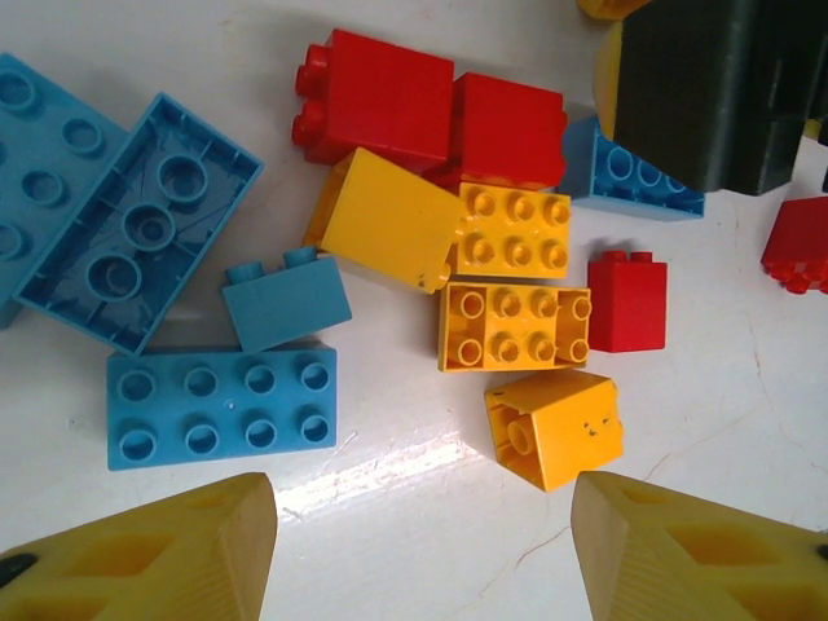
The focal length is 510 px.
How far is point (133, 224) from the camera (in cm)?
13.5
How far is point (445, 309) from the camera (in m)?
0.176
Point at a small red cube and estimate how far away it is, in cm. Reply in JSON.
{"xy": [628, 322], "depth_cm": 21.3}
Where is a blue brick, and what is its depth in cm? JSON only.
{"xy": [119, 264], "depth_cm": 13.6}
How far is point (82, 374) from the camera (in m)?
0.149
